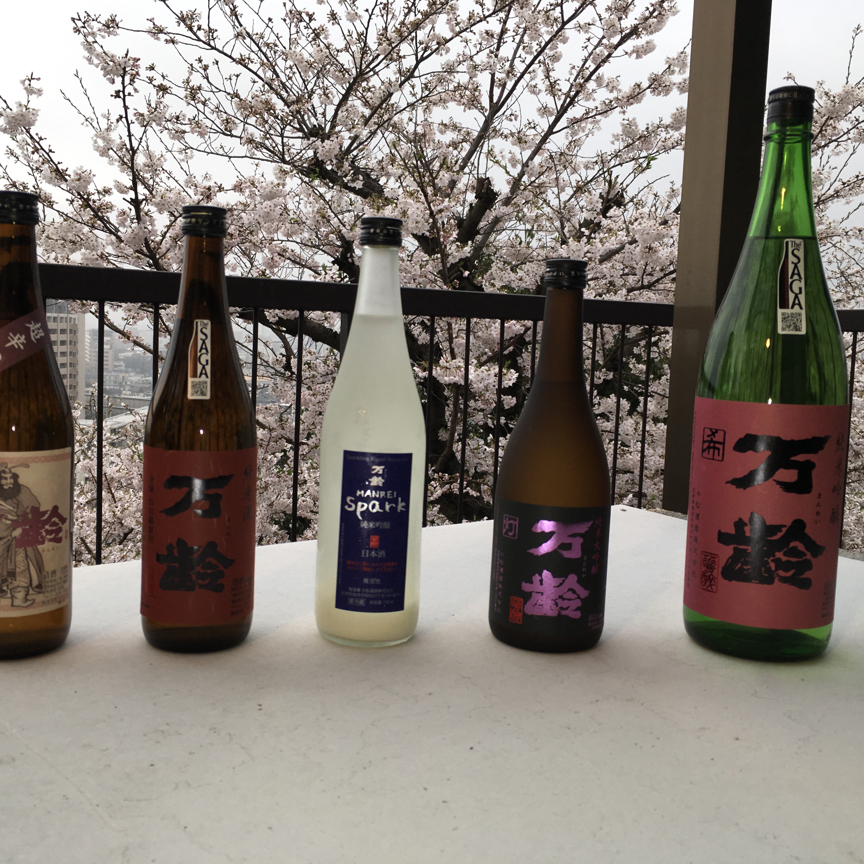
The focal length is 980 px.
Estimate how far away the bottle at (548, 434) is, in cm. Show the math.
Endpoints: (568, 258), (543, 652)
Actual size ~ 28.8 cm
Size in the image = sqrt((568 - 543)**2 + (652 - 258)**2) = 395 px
Distance = focal length * actual size / size in the image = 980 * 28.8 / 395 = 71.5 cm
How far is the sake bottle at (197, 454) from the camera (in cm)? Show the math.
Endpoints: (206, 204), (197, 651)
Actual size ~ 31.0 cm
Size in the image = sqrt((206 - 197)**2 + (651 - 204)**2) = 447 px
Distance = focal length * actual size / size in the image = 980 * 31.0 / 447 = 68.0 cm
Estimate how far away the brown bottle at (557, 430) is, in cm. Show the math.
Endpoints: (567, 259), (545, 651)
Actual size ~ 28.7 cm
Size in the image = sqrt((567 - 545)**2 + (651 - 259)**2) = 393 px
Distance = focal length * actual size / size in the image = 980 * 28.7 / 393 = 71.6 cm
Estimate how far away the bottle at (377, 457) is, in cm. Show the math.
Endpoints: (382, 216), (366, 647)
Actual size ~ 31.1 cm
Size in the image = sqrt((382 - 366)**2 + (647 - 216)**2) = 431 px
Distance = focal length * actual size / size in the image = 980 * 31.1 / 431 = 70.7 cm
